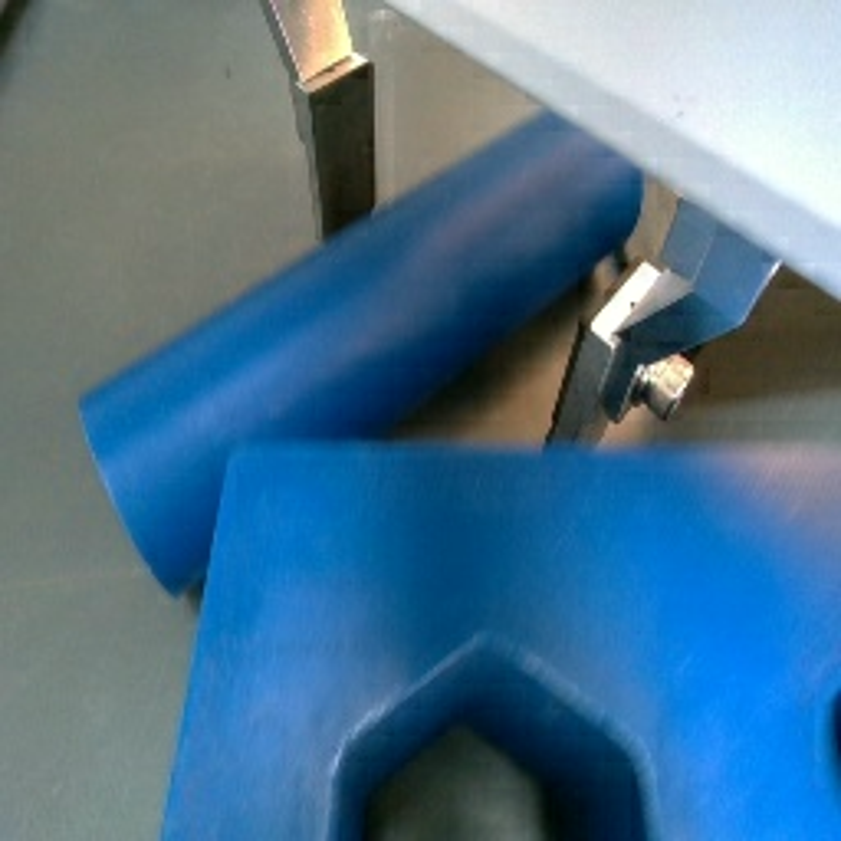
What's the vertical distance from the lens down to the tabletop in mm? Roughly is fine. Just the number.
124

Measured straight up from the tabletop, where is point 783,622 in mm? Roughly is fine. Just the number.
50

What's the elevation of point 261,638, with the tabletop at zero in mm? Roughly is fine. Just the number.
48

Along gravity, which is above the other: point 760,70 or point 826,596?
point 760,70

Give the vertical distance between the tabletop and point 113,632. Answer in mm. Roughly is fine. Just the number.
0

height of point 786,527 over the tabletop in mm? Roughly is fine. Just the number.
50

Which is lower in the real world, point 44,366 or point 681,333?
point 44,366

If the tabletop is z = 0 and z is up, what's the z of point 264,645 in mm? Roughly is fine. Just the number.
48

